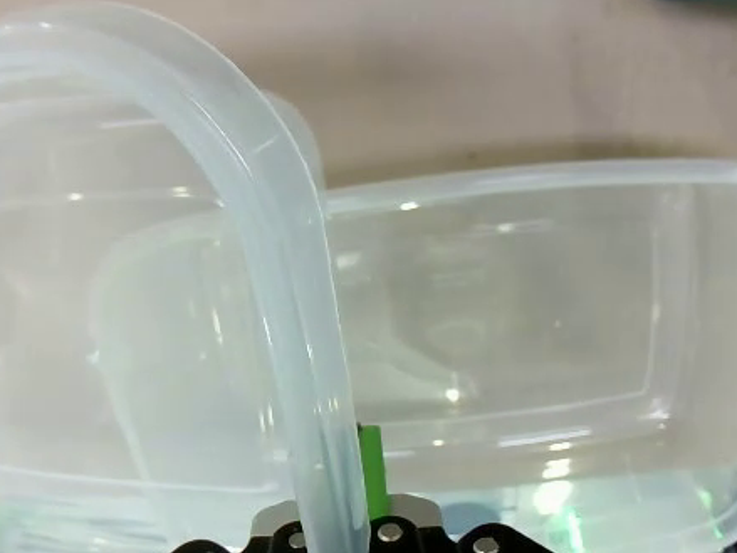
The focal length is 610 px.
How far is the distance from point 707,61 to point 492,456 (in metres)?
0.271

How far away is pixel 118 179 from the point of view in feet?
0.998

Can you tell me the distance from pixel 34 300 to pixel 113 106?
12.9cm

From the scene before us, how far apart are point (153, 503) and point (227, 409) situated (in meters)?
0.099

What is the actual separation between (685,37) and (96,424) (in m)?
0.420

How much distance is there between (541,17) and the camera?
0.287 metres

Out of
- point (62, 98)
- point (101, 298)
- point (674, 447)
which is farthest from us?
point (674, 447)

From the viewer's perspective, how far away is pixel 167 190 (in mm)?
304

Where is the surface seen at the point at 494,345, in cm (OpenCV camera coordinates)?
(7.3, 3.9, 34.8)

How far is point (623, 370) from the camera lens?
35.0 cm

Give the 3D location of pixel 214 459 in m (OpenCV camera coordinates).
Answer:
(-0.095, 0.112, 0.356)

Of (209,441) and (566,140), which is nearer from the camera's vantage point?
(566,140)

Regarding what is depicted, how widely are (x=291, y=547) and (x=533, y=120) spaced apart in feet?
0.854

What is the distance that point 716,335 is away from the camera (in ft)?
1.117

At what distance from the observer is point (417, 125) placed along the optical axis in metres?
0.309

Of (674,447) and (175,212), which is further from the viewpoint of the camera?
(674,447)

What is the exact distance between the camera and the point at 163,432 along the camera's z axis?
35.4 centimetres

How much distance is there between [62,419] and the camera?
1.181 feet

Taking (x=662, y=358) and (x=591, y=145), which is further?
(x=662, y=358)

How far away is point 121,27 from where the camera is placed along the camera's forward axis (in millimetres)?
288

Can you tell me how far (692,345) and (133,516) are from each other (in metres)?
0.387

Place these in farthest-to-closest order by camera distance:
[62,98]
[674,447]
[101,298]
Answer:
[674,447]
[101,298]
[62,98]

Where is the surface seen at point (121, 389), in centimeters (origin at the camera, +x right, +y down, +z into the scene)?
(-15.0, 6.7, 34.7)
